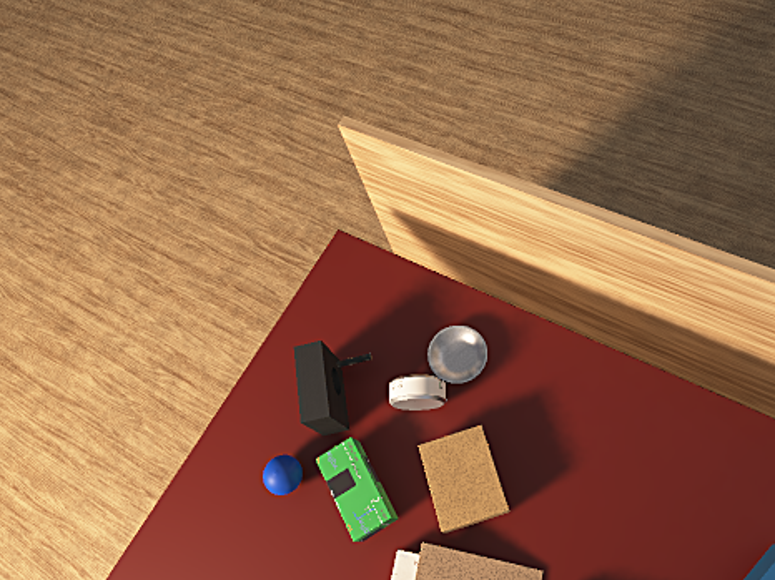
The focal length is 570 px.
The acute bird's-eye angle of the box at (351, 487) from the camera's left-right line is 62°.
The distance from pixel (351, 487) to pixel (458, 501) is 153 millimeters.
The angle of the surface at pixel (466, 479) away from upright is 90°.
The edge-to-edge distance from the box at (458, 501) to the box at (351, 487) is 62 millimeters.
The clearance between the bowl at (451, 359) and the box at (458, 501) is 75 millimeters.
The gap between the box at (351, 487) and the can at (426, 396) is 73 millimeters.
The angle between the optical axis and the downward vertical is 27°.
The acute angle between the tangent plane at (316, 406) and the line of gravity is 90°.
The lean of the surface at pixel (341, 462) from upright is 90°.
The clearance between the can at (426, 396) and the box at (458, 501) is 50 millimeters.
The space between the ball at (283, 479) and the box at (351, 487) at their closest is 30 millimeters.
